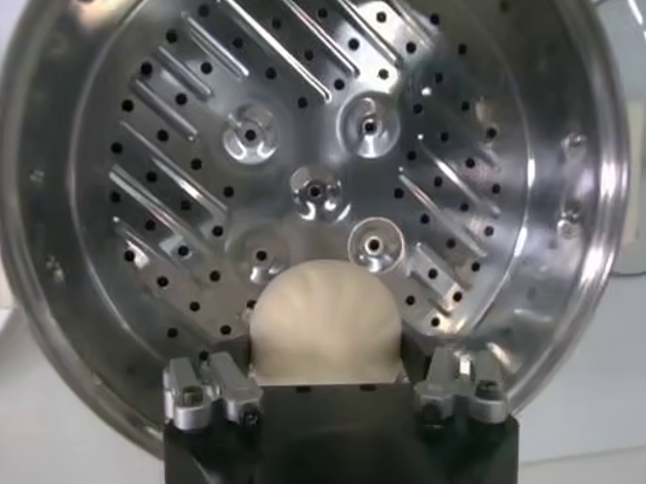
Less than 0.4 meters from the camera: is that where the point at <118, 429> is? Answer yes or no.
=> yes
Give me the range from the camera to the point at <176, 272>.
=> 0.278 meters
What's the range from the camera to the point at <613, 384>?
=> 0.517 meters
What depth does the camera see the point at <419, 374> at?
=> 0.210 meters
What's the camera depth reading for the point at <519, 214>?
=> 0.299 meters
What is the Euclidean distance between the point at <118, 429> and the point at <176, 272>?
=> 0.099 meters
